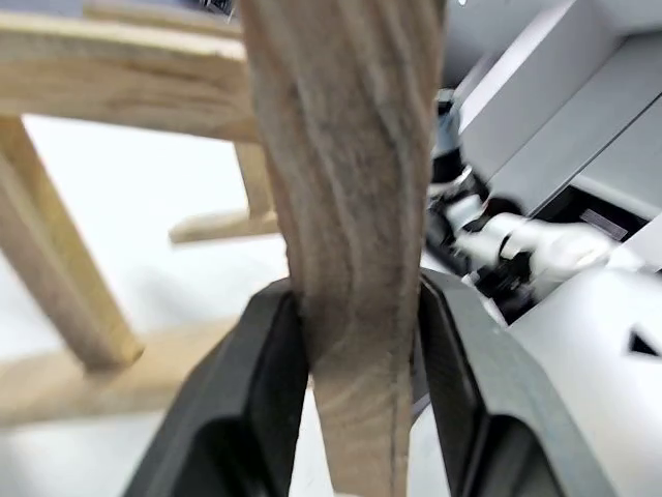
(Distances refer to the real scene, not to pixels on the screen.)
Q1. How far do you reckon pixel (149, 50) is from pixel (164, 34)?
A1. 0.3 inches.

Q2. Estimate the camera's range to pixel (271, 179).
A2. 2.6 inches.

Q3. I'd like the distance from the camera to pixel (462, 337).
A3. 2.4 inches.

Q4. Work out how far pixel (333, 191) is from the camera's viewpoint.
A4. 2.5 inches.

